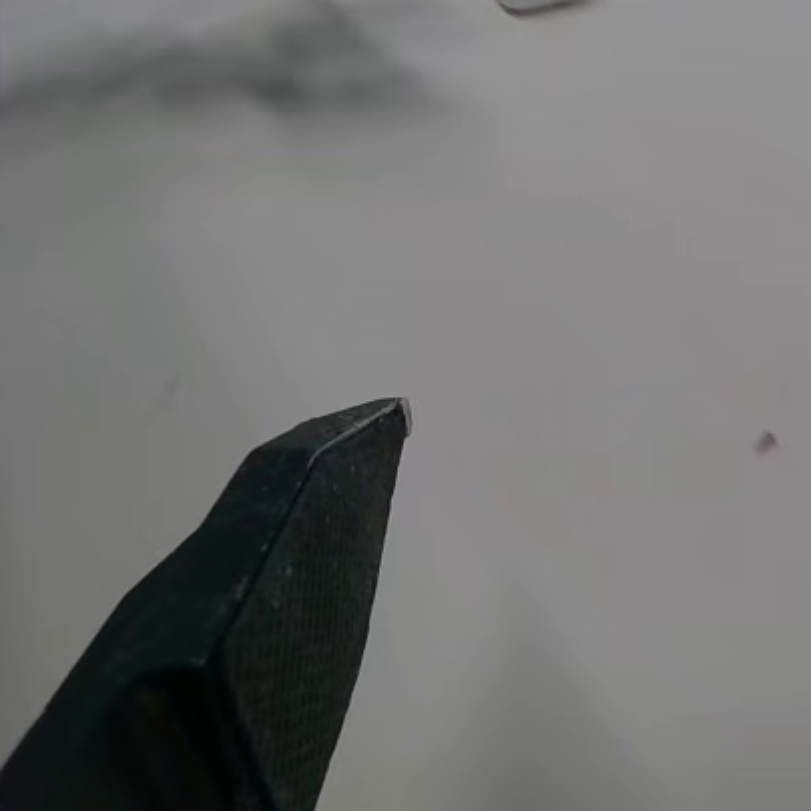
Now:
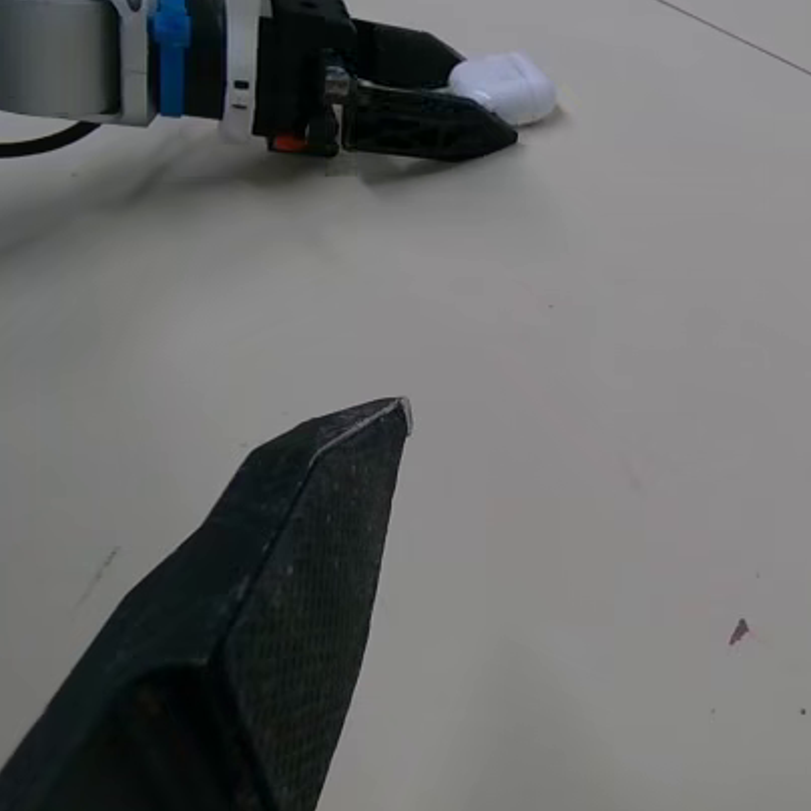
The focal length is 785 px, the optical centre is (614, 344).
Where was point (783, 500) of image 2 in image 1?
[790, 315]
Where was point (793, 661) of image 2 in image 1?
[794, 452]
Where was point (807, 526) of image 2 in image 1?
out of view
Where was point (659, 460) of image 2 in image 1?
[667, 284]
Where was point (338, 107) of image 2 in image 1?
moved
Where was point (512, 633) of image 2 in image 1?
[518, 429]
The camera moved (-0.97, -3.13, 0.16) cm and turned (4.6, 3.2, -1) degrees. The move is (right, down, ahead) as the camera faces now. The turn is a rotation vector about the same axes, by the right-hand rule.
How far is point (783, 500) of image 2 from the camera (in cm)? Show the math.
Same point in image 1: (790, 315)
Lens distortion: small
With the camera's turn undone = (790, 315) rotated by (-4.6, -3.2, 1) degrees = (744, 381)
Parallax in y = 381 - 500 = -119 px
Pixels from centre = 381 - 344 = 37 px
Depth = (focal length * move down - pixels from centre * move ahead) / parallax = (785 * (-3.13) - 37 * 0.16) / (-119) = (-2457.05 - 5.92) / (-119) = -2462.97 / (-119) = 20.7 cm
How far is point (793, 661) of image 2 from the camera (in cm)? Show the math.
Same point in image 1: (794, 452)
Lens distortion: small
With the camera's turn undone = (794, 452) rotated by (-4.6, -3.2, 1) degrees = (748, 518)
Parallax in y = 518 - 661 = -143 px
Pixels from centre = 518 - 344 = 174 px
Depth = (focal length * move down - pixels from centre * move ahead) / parallax = (785 * (-3.13) - 174 * 0.16) / (-143) = (-2457.05 - 27.84) / (-143) = -2484.89 / (-143) = 17.4 cm
